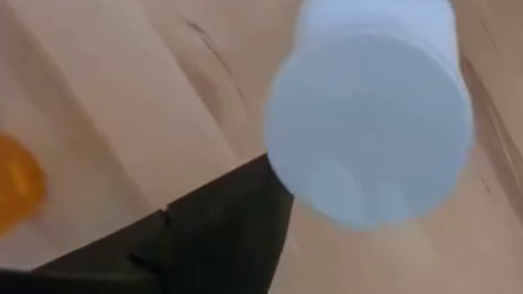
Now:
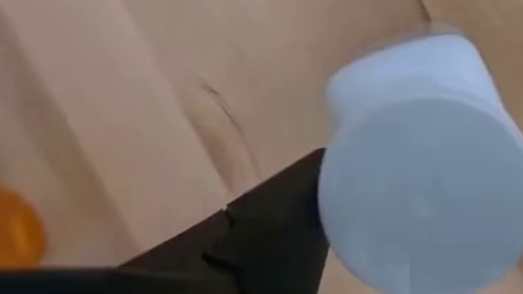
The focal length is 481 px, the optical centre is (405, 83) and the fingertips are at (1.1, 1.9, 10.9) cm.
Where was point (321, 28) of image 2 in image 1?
out of view
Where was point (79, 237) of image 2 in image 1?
[75, 179]
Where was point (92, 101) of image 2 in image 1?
[78, 43]
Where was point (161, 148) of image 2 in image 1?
[150, 88]
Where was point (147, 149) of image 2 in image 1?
[135, 90]
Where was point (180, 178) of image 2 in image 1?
[171, 117]
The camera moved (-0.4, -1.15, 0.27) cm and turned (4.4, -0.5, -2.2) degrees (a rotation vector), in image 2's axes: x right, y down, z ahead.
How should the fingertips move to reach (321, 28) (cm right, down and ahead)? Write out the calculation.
Match in image 1: out of view, so can't triangulate
Estimated depth ≈ 16.1 cm
Right of the camera = (x - centre x) × depth / focal length = (321 - 405) × 16.1 / 481 = -2.8 cm
Down from the camera = (y - centre y) × depth / focal length = (28 - 83) × 16.1 / 481 = -1.8 cm
Offset = (right, down, depth) - fingertips = (-2.8, -1.8, 16.1) - (1.1, 1.9, 10.9) = (-3.9, -3.7, 5.2) cm
Between the fingers? no
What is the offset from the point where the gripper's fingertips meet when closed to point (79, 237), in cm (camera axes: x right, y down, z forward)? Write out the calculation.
Match in image 1: (75, 179)
Lens distortion: small
Corrected for the turn = (75, 179) rotated by (-4.4, 0.5, 2.2) degrees = (71, 204)
Shift in y = 204 - 237 = -33 px
Pixels from centre = 204 - 83 = 121 px
Depth = (focal length × move down - pixels from centre × move ahead) / shift = (481 × (-1.15) - 121 × 0.27) / (-33) = (-553.15 - 32.67) / (-33) = -585.82 / (-33) = 17.8 cm
Right of the camera ≈ -12.2 cm
Down from the camera ≈ 5.8 cm
Offset = (right, down, depth) - fingertips = (-12.2, 5.8, 17.8) - (1.1, 1.9, 10.9) = (-13.3, 3.9, 6.9) cm
Between the fingers? no
